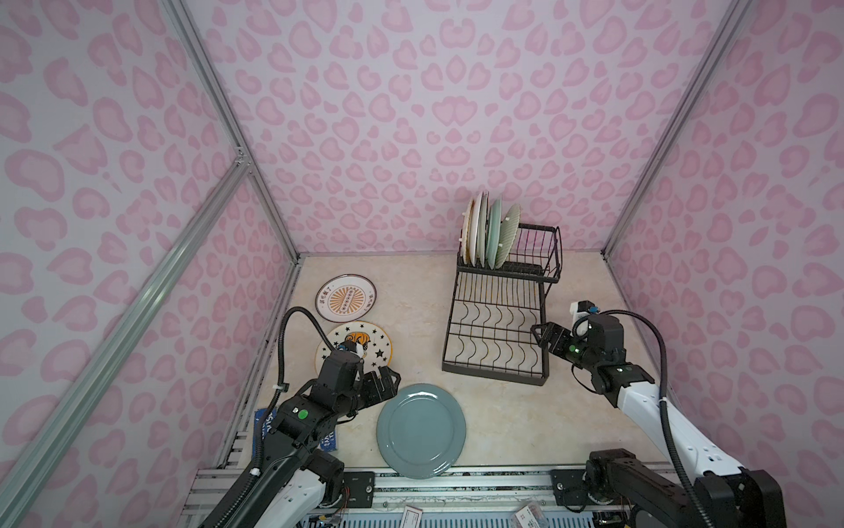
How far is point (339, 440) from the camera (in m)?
0.820
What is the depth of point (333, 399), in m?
0.566
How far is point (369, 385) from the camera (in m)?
0.680
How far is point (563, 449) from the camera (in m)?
0.807
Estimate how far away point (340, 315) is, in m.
1.053
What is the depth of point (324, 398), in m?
0.573
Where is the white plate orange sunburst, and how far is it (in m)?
(341, 298), 1.094 m
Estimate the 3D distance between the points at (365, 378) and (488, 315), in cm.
47.3
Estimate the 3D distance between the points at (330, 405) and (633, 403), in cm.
51.4
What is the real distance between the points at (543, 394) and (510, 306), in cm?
28.3
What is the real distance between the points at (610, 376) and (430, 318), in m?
0.561
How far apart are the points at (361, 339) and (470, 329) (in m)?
0.329
